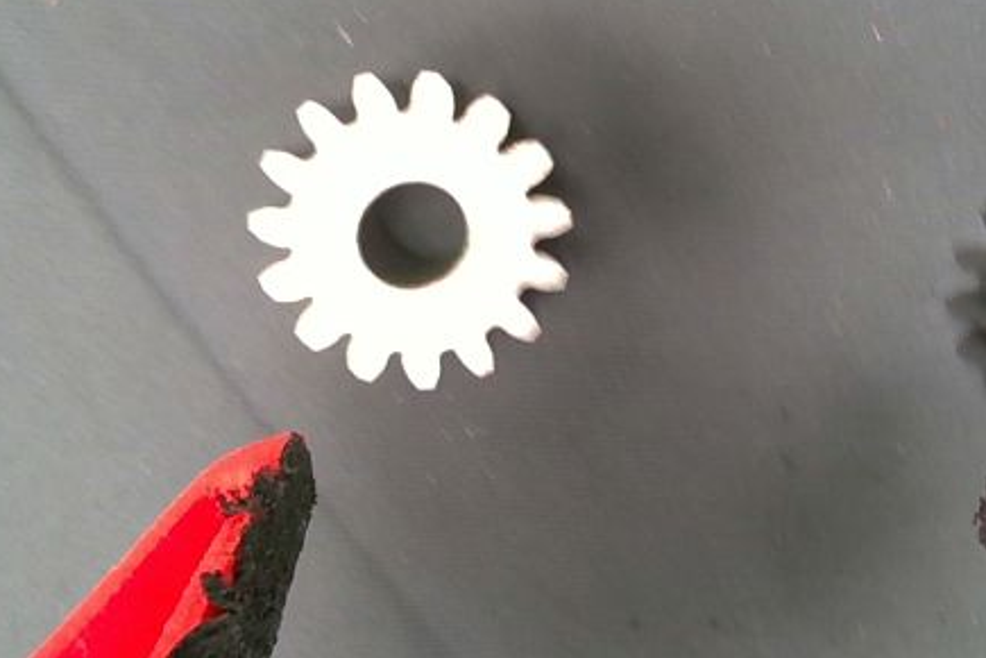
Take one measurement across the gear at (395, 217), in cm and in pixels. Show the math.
Real span ≈ 4.0 cm
Endpoints: (299, 121), (517, 339)
Span in pixels = sqrt((517 - 299)^2 + (339 - 121)^2) = 308 px
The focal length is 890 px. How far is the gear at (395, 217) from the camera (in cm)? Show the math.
Distance from the camera = focal length * real span / span in pixels = 890 * 4.0 / 308 = 11.6 cm
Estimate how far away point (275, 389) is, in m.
0.144
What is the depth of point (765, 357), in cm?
14.8
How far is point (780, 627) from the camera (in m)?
0.158
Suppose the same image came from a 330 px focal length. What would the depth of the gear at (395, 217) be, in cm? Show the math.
Distance from the camera = focal length * real span / span in pixels = 330 * 4.0 / 308 = 4.3 cm
